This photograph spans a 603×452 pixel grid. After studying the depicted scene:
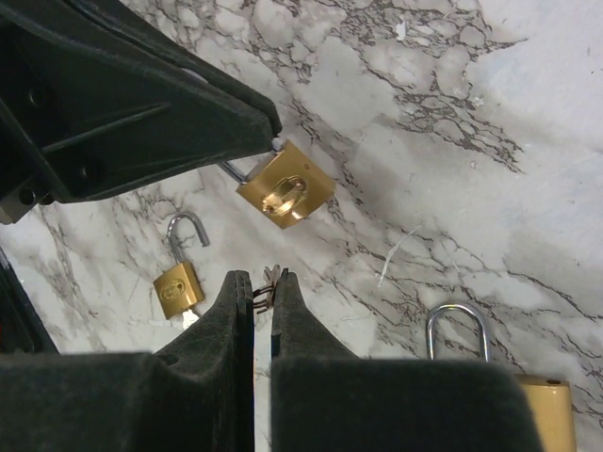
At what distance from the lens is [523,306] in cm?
19.0

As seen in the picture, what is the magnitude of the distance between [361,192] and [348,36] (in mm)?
87

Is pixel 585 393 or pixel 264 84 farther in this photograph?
pixel 264 84

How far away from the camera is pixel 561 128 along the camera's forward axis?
7.09 inches

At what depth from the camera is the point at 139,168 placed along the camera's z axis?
0.496 ft

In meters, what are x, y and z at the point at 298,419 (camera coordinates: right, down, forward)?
(0.000, 0.015, 0.032)

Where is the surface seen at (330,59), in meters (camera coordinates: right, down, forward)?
(0.016, -0.095, 0.234)

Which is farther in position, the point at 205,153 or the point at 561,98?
the point at 561,98

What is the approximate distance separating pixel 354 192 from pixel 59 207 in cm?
30.4

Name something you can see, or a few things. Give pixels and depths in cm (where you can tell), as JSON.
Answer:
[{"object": "small key", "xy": [268, 276]}, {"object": "brass padlock", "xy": [285, 184], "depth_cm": 15.1}]

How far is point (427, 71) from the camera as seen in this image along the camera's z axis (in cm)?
20.7

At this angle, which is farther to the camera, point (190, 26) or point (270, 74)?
point (190, 26)

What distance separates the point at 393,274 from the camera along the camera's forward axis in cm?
22.0

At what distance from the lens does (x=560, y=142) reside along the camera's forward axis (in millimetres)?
181

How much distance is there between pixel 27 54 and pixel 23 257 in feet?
1.23

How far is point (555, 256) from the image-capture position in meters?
0.18

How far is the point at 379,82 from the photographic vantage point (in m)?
0.22

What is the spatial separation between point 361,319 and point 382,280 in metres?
0.03
